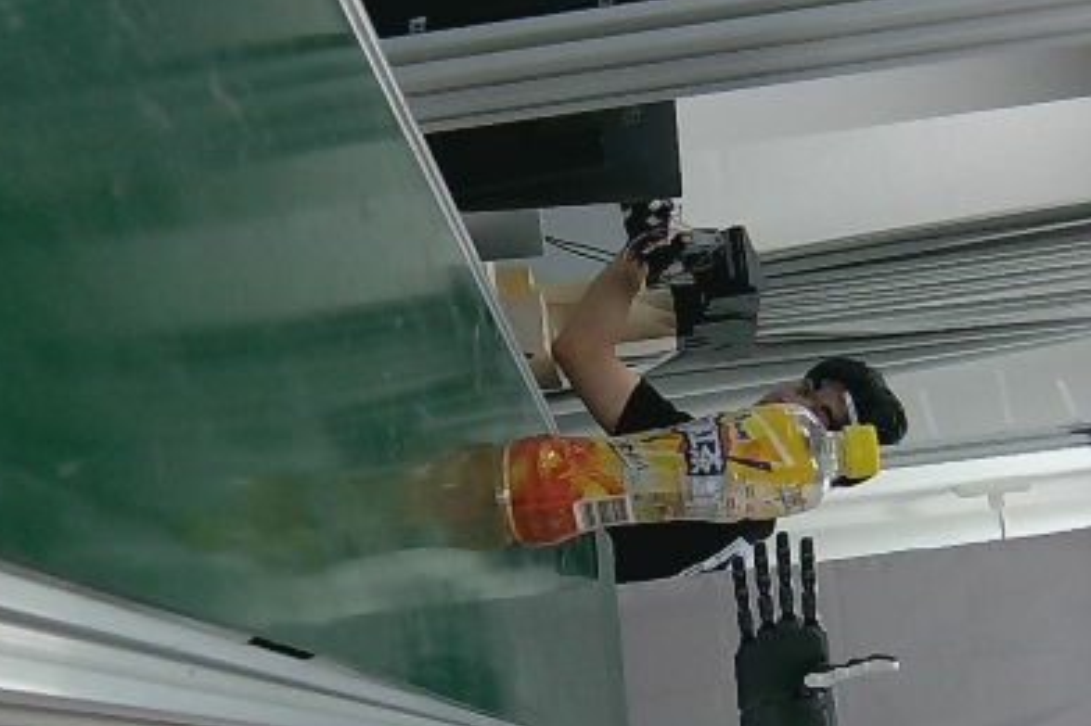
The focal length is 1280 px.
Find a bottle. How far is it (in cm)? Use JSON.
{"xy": [766, 460], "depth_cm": 78.7}
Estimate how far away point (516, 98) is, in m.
0.76
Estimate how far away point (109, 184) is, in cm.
24.6
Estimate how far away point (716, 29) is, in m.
0.73
